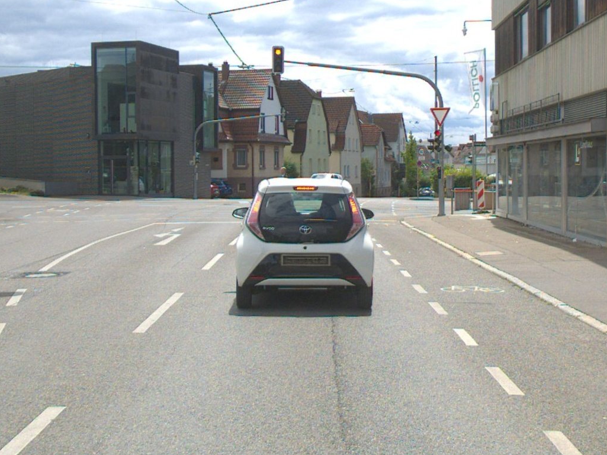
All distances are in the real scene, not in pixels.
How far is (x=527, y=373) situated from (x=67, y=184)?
59975mm

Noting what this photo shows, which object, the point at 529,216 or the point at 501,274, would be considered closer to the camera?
the point at 501,274

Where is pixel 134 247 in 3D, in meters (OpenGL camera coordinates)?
(-3.56, -0.39, -20.45)

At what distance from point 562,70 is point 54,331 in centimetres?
1564

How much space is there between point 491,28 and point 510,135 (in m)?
5.80

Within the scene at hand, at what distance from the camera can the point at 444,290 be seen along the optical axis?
43.4 feet

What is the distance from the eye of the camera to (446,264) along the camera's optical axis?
17.2 m

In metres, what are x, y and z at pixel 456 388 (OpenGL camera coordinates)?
(1.15, -1.15, -7.19)

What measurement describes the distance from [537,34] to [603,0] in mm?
6704

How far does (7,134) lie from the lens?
71.6 metres

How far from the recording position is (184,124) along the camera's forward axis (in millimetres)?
70441

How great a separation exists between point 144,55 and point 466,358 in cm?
5727

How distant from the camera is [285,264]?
10.2 metres

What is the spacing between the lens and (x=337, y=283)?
10.5 metres

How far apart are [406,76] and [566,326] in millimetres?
27447

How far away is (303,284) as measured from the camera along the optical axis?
10588mm

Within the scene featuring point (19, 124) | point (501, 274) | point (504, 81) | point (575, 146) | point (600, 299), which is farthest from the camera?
point (19, 124)

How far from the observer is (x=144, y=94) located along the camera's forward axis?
6336 cm

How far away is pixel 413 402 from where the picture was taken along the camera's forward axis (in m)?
6.74

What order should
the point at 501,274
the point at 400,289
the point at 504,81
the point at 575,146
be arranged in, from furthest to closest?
the point at 504,81
the point at 575,146
the point at 501,274
the point at 400,289

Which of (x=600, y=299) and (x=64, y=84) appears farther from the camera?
(x=64, y=84)

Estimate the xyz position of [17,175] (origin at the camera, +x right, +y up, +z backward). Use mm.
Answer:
(-21006, 3692, -71530)

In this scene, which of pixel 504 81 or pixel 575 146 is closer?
pixel 575 146
